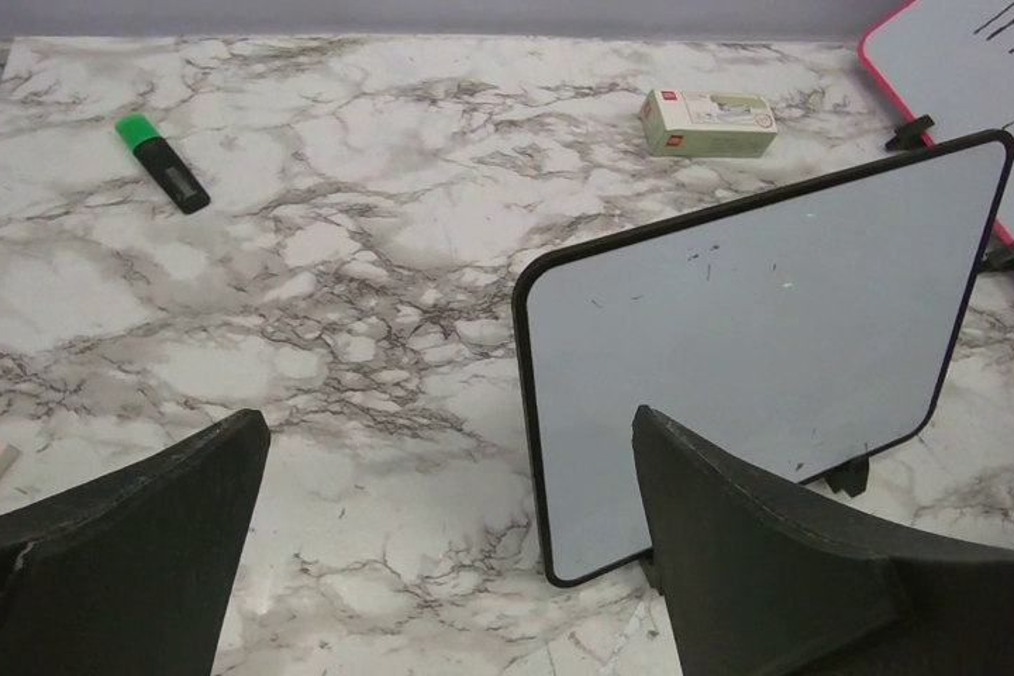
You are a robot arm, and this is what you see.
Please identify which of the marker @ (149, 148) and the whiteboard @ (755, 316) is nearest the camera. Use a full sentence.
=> Of the marker @ (149, 148) and the whiteboard @ (755, 316), the camera is closer to the whiteboard.
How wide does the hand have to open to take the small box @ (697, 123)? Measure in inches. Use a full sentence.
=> In reality, the small box @ (697, 123) is 2.2 inches wide.
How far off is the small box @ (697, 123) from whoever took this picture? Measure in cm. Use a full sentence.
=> From the viewpoint of this photo, the small box @ (697, 123) is 54.2 centimetres away.
